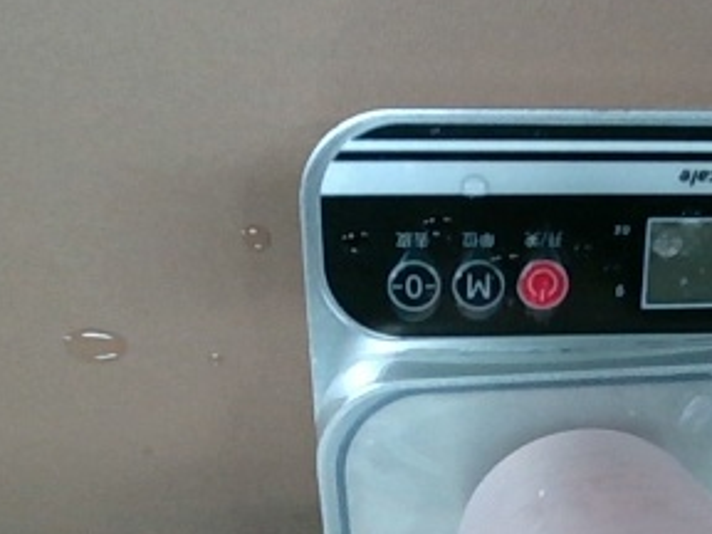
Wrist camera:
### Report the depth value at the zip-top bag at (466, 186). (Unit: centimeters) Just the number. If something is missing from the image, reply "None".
None

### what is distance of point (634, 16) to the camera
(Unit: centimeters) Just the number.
22.0

